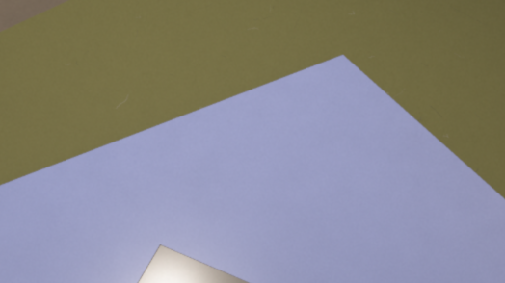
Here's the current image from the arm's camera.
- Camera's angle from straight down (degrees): 42
